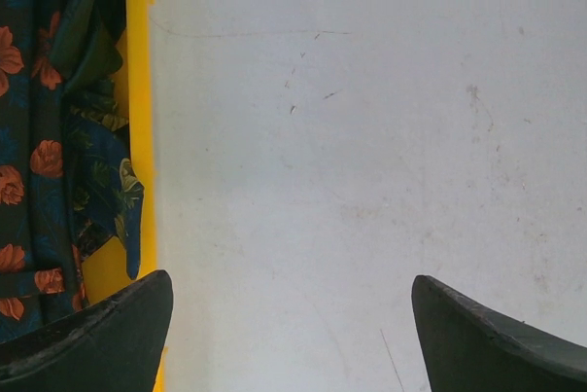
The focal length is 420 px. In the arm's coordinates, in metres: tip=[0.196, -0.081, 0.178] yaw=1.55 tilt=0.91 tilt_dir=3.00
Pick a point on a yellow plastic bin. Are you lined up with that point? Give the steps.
Yellow plastic bin: pixel (105, 267)
Going straight down, the gripper lands at: (258, 262)
Gap right in the image ~ -0.110 m
Gap up in the image ~ -0.001 m
Image right, in the arm's axes = (cos(yaw), sin(yaw)) = (cos(1.55), sin(1.55)) = (0.021, 1.000)
Image up, in the arm's axes = (-sin(yaw), cos(yaw)) = (-1.000, 0.021)
Move = gap right * image right + gap up * image up = -0.110 * (0.021, 1.000) + (-0.001) * (-1.000, 0.021) = (-0.001, -0.110) m
Goal = tip + move = (0.196, -0.081) + (-0.001, -0.110) = (0.195, -0.191) m
Length of the move = sqrt((-0.001)**2 + (-0.110)**2) = 0.110 m
Lined up (within 0.02 m)? 0.110 >= 0.02, so no
